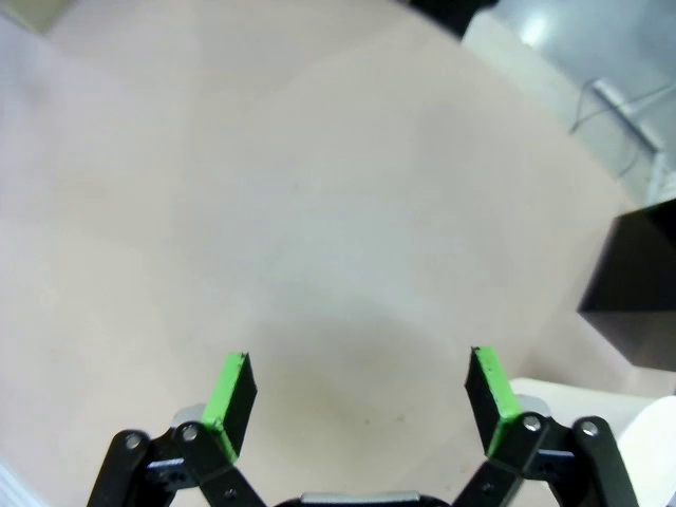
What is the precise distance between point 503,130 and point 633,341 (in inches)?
8.87

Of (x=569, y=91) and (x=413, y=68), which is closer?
(x=413, y=68)

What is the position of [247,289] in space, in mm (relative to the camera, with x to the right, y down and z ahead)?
(-67, 21, 279)

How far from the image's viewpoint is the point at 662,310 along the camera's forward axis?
0.20 m

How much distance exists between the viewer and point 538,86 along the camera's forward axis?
4.048 feet

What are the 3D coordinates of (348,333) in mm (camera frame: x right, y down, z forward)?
(7, 53, 283)

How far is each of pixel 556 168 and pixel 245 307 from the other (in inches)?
11.84

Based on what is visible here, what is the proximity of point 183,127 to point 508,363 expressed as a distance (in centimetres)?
33.3

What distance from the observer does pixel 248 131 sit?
290mm

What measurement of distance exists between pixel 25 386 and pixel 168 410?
0.500 ft

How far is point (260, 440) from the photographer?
27.0 centimetres

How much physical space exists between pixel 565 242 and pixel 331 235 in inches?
8.37

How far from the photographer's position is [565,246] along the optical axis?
0.31 m

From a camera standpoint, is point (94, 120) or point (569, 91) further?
point (569, 91)

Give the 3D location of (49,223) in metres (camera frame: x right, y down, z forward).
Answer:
(-0.252, -0.033, 0.267)

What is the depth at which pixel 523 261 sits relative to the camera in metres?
0.30

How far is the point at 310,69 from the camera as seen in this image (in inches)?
11.78

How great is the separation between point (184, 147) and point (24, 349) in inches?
9.20

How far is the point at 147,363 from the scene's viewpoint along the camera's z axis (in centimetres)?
26.7

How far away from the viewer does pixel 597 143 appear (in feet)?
4.13

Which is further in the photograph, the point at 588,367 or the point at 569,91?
the point at 569,91
